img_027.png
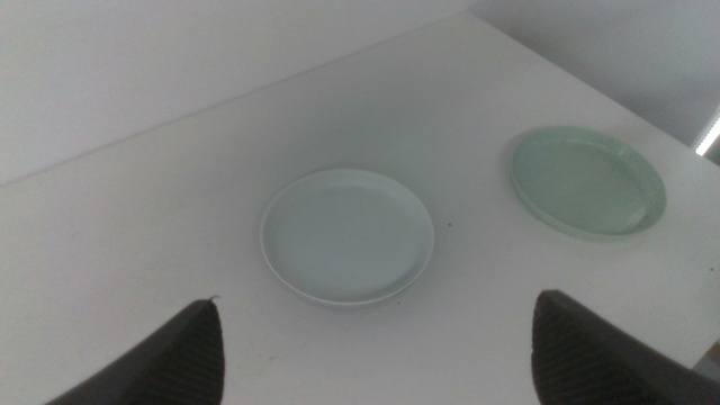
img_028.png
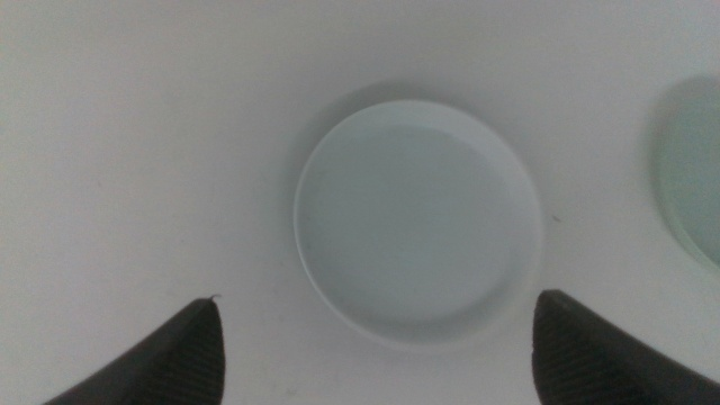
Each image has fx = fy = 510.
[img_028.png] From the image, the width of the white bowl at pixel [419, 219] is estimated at 185 millimeters.
